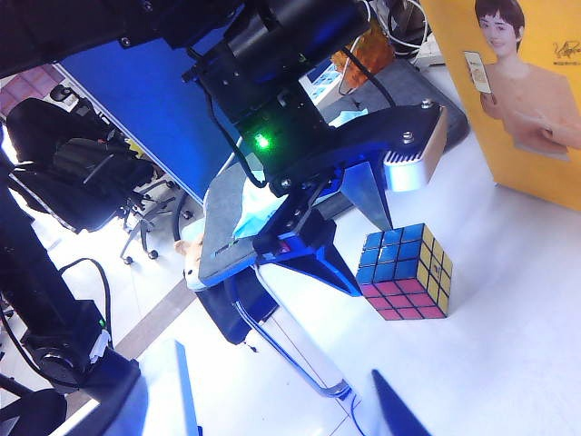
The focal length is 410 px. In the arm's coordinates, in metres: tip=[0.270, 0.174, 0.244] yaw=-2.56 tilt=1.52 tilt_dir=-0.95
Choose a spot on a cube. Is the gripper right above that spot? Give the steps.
Cube: at (404, 274)
Spot straight below the gripper: below the picture
Gap right in the picture ≈ -0.002 m
Gap up in the picture ≈ 0.183 m
Picture right, in the arm's axes = (cos(yaw), sin(yaw)) = (cos(-2.56), sin(-2.56)) = (-0.836, -0.549)
Picture up, in the arm's axes = (-sin(yaw), cos(yaw)) = (0.549, -0.836)
Move = gap right * picture right + gap up * picture up = -0.002 * (-0.836, -0.549) + 0.183 * (0.549, -0.836) = (0.102, -0.152) m
New position = tip + move = (0.270, 0.174) + (0.102, -0.152) = (0.372, 0.022) m
Length of the move = sqrt(0.102^2 + (-0.152)^2) = 0.183 m
Lined up (within 0.02 m)? 0.183 >= 0.02, so no
